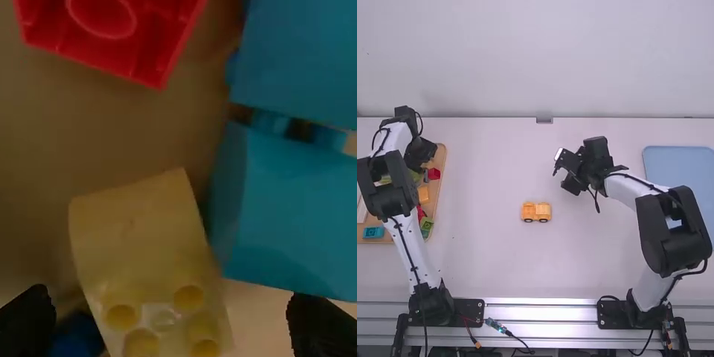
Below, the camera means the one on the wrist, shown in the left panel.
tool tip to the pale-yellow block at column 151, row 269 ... 1.6 centimetres
